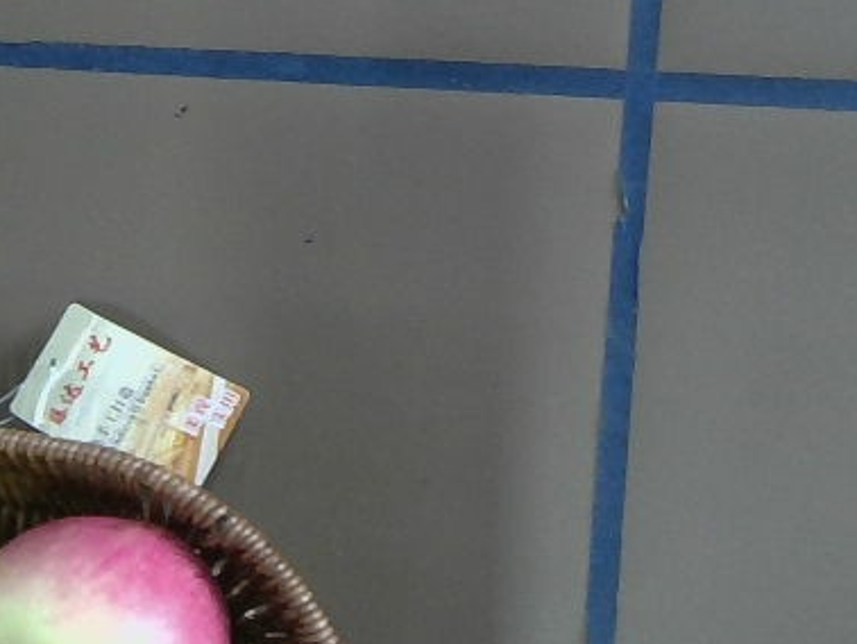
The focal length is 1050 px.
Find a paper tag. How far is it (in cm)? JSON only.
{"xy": [103, 386], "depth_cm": 35.8}
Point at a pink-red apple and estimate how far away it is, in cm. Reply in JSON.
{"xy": [87, 629], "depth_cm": 28.7}
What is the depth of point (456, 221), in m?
0.358
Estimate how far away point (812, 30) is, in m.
0.344
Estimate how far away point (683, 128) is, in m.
0.349
